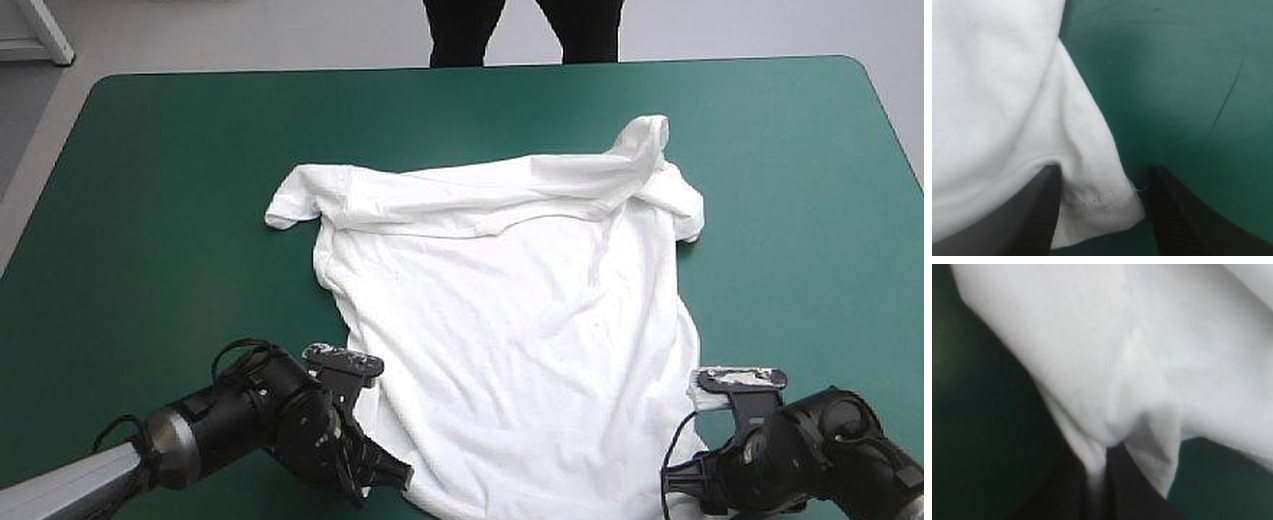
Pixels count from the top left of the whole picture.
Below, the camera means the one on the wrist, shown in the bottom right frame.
> Relative to the camera, is the spot at pixel (1068,316) nearer than the spot at pixel (1198,475)? Yes or no?
yes
> Relative to the camera, is the spot at pixel (1109,493) nearer than the spot at pixel (1168,465)? Yes or no?
yes
> dist the spot at pixel (1068,316) to the T-shirt at pixel (1188,346) (meters)? Answer in a sentence.
Between the spot at pixel (1068,316) and the T-shirt at pixel (1188,346), the distance is 0.040 m.
> Along the viewing direction, how far away is the T-shirt at pixel (1188,346) (meters)? Answer in a sentence.
As far as I can tell, the T-shirt at pixel (1188,346) is 0.110 m from the camera.
> How far is the spot at pixel (1253,418) from where the picture was taken (meters)? Answer in a sentence.
The spot at pixel (1253,418) sits 0.115 m from the camera.
